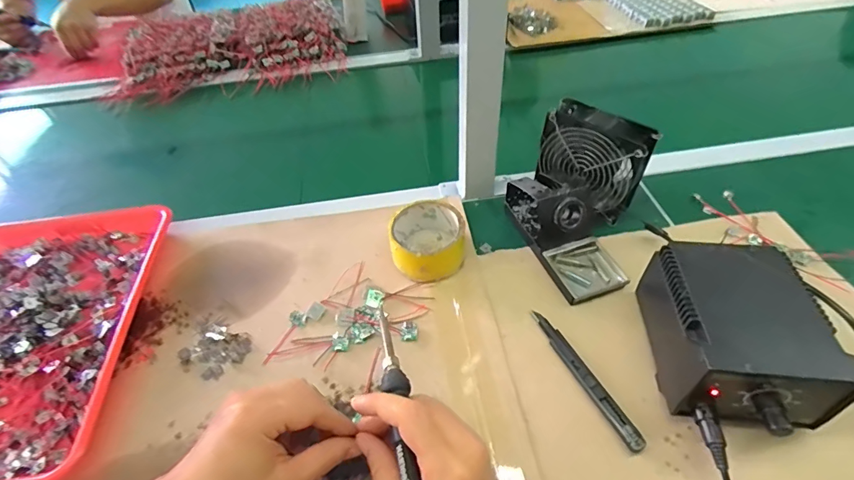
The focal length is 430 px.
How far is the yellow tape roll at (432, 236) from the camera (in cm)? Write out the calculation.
Edges: (427, 200), (427, 282)
Physical span parallel to the image plane ≈ 9.6 cm
Span in pixels = 282 - 200 = 82 px
Depth = focal length * physical span / span in pixels = 430 * 9.6 / 82 = 50.3 cm
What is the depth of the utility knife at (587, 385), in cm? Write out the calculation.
Edges: (534, 310), (641, 452)
Physical span parallel to the image plane ≈ 16.6 cm
Span in pixels = sqrt((641 - 534)^2 + (452 - 310)^2) = 178 px
Depth = focal length * physical span / span in pixels = 430 * 16.6 / 178 = 40.1 cm
